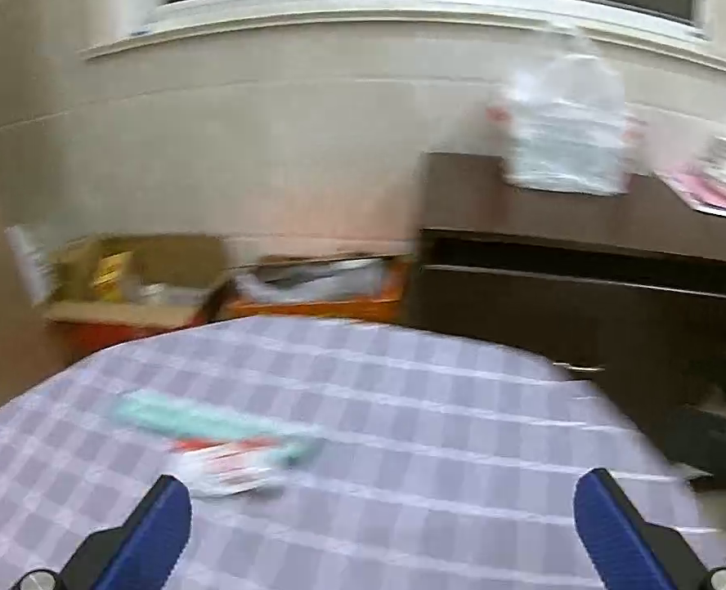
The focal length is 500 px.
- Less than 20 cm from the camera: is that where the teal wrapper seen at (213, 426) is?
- No
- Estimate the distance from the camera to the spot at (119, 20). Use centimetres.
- 100.3 cm
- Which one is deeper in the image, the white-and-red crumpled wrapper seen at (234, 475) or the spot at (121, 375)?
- The spot at (121, 375)
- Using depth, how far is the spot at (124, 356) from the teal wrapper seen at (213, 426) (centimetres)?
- 12.2 cm
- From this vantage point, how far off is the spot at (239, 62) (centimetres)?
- 102.0 cm
